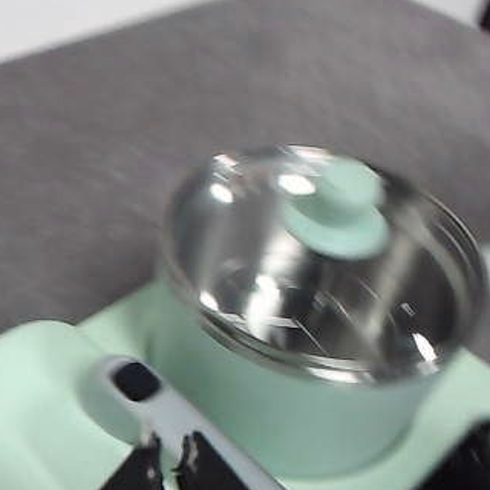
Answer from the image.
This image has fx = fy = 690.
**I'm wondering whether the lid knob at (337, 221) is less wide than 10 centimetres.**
Yep.

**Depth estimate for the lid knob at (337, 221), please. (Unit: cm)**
The depth is 31 centimetres.

